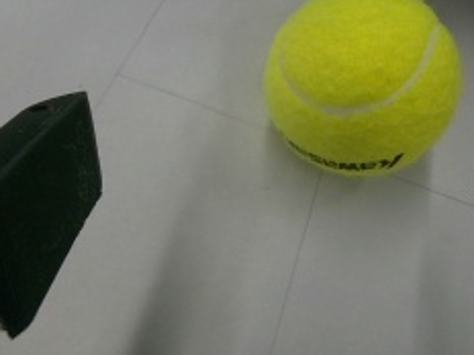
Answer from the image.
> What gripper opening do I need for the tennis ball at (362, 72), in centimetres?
about 6.3 centimetres
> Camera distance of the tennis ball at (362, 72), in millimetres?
about 129 millimetres
